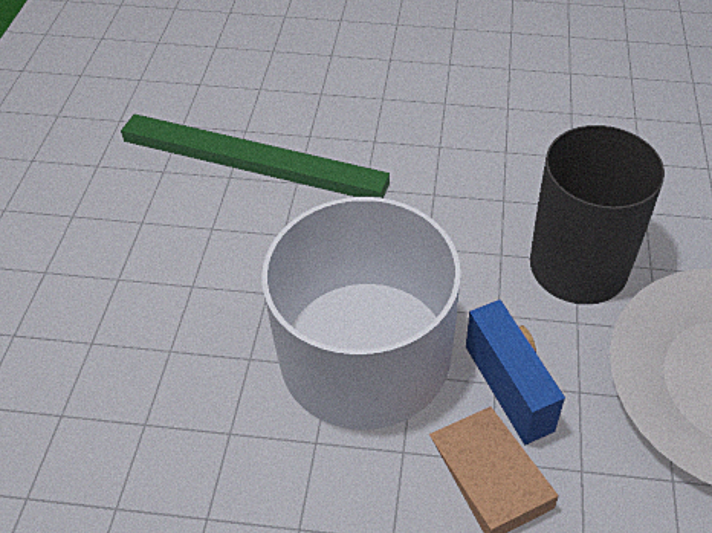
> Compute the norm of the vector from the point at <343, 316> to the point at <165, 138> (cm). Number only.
21
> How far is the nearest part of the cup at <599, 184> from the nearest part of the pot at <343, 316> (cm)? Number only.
7
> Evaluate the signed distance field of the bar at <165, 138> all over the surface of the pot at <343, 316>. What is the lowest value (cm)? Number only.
7
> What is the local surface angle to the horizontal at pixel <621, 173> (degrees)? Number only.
89
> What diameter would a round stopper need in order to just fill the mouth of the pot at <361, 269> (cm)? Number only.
10
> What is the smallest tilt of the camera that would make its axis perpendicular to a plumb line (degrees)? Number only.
52
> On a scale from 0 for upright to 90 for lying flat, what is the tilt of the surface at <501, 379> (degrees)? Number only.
1
